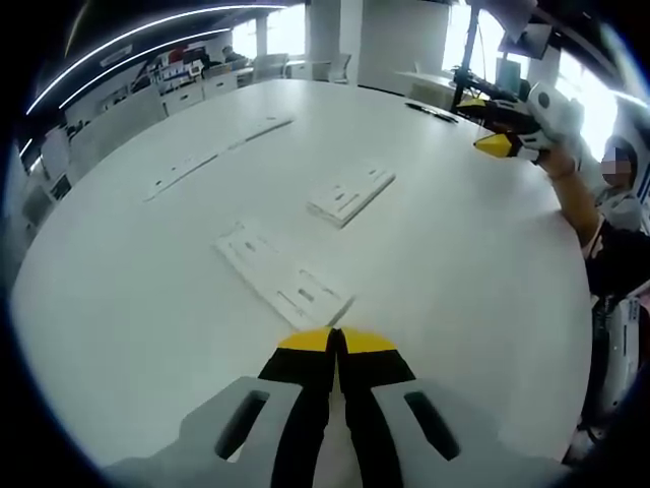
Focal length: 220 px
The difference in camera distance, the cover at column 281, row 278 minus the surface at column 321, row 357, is 0.068 meters.
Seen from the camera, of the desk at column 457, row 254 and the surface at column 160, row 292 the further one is the desk at column 457, row 254.
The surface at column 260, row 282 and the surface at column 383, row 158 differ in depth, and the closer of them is the surface at column 260, row 282.
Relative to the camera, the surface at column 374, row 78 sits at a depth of 3.498 meters.
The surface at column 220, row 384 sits 0.098 meters from the camera.
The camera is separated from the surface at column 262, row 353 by 0.115 meters.
